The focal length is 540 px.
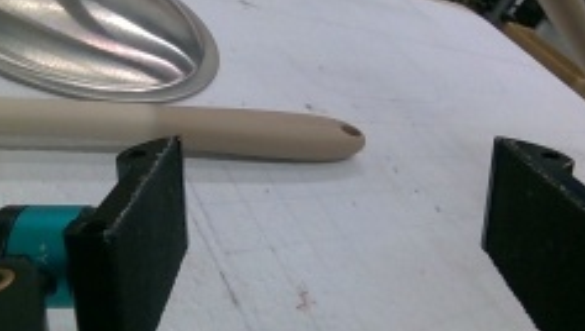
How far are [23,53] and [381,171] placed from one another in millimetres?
178

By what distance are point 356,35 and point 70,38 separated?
253mm

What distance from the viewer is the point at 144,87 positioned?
239 millimetres

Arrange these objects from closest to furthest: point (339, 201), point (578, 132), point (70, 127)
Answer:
1. point (70, 127)
2. point (339, 201)
3. point (578, 132)

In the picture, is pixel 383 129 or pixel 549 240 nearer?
pixel 549 240

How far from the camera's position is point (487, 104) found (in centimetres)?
45.7

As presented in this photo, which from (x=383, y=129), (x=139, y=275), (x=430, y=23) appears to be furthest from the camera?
(x=430, y=23)

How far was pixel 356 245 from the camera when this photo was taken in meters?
0.23

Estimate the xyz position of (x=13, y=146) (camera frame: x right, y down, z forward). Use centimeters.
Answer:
(-9.5, -0.6, 18.0)

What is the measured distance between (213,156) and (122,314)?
159 mm

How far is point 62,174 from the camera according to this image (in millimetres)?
182

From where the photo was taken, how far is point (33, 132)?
17.8 cm

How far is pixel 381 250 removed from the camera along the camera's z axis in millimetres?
233

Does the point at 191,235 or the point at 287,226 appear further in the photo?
the point at 287,226

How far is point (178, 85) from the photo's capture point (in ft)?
0.83

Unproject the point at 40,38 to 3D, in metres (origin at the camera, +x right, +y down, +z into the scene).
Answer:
(-0.108, -0.055, 0.226)

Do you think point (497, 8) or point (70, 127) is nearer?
point (70, 127)

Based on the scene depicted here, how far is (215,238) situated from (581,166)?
14.67 inches

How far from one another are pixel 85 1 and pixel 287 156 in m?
0.13

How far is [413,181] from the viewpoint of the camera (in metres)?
0.29

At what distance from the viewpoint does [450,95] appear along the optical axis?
0.43m

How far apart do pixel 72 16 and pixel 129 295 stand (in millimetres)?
210

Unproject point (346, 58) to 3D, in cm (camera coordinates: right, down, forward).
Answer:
(3.9, -7.8, 38.7)
